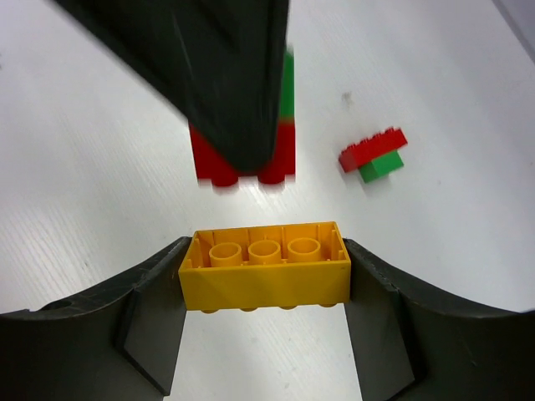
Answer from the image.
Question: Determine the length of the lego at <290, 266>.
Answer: 6.2 centimetres.

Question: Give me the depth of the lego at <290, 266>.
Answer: 11.9 centimetres.

